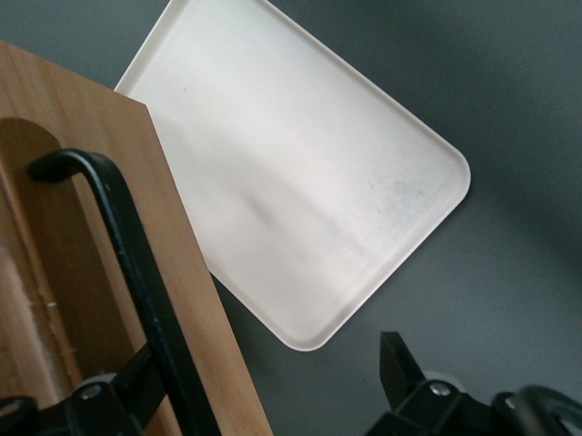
1. Which sits in front relative to the camera, pixel column 62, row 272 or pixel column 166, row 53?
a: pixel column 166, row 53 b: pixel column 62, row 272
b
2. Which sits in front relative to the camera, pixel column 387, row 384 or pixel column 196, row 252?
a: pixel column 196, row 252 b: pixel column 387, row 384
b
3. Which sits in front relative to the camera, pixel column 353, row 385 or pixel column 94, row 353?
a: pixel column 94, row 353 b: pixel column 353, row 385
a
4. What's the camera depth reading for pixel column 385, row 295?
a: 36.7 centimetres b: 90.2 centimetres c: 57.5 centimetres d: 23.4 centimetres
a
